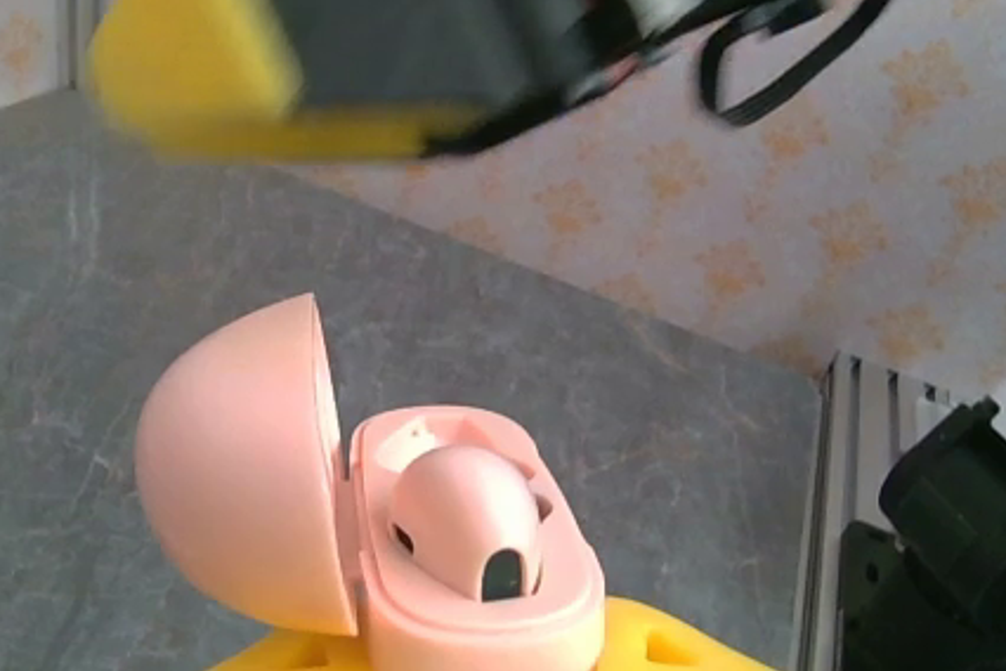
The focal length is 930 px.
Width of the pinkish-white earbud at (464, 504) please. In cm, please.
1.2 centimeters or so.
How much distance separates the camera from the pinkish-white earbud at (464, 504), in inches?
2.9 inches, roughly.
